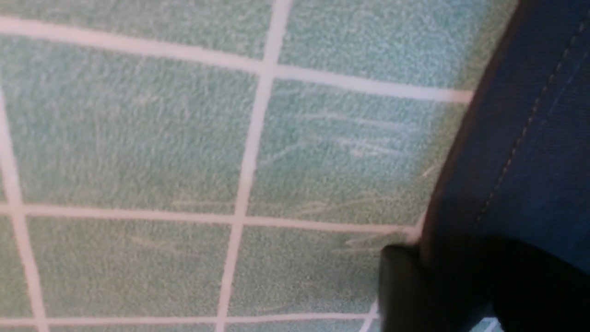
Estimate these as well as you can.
Does pixel (500, 202) fall at a range of less than 200 mm from the camera? Answer yes or no. Answer: yes
Find the distance between pixel (288, 19) and pixel (452, 51). Answer: About 33 mm.
Which is further into the scene, pixel (317, 297) or pixel (409, 97)? Answer: My answer is pixel (317, 297).
